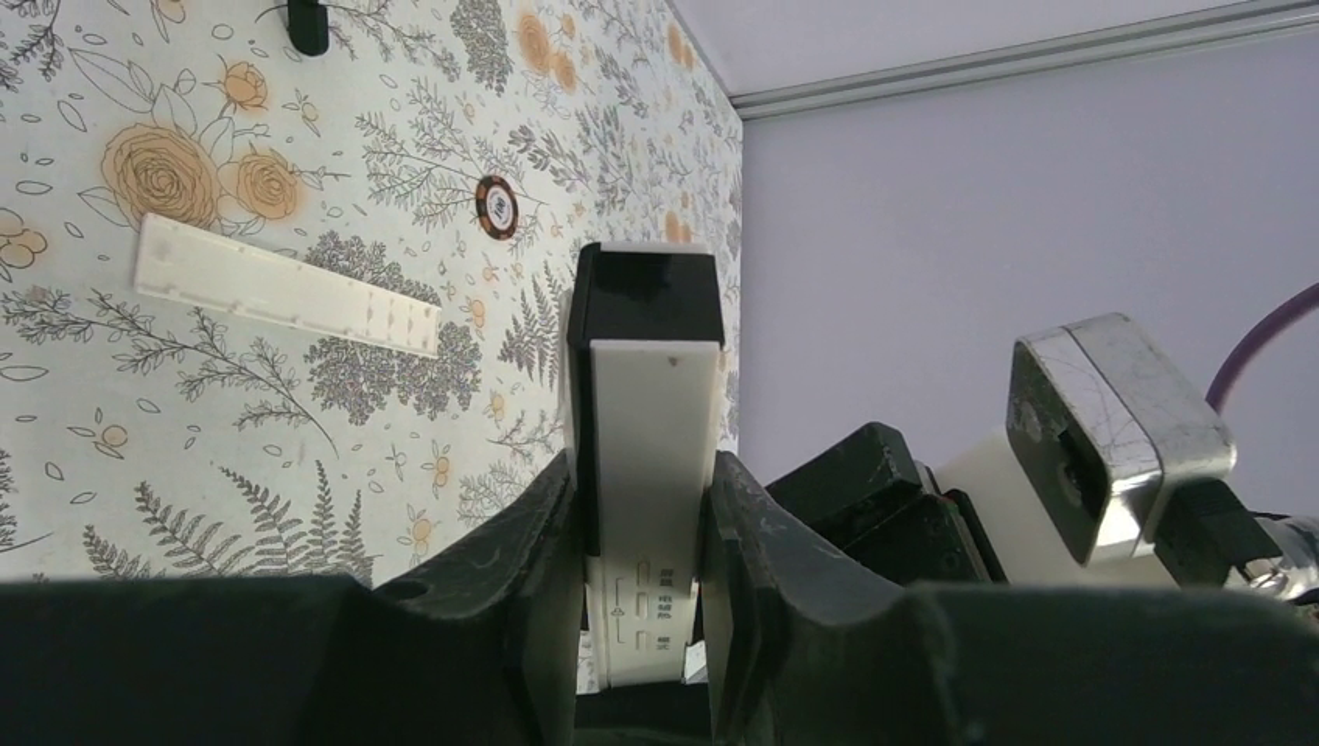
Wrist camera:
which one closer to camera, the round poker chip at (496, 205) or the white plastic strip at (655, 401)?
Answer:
the white plastic strip
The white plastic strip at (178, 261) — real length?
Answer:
roughly 5.6 inches
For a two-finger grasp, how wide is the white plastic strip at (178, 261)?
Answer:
roughly 1.1 inches
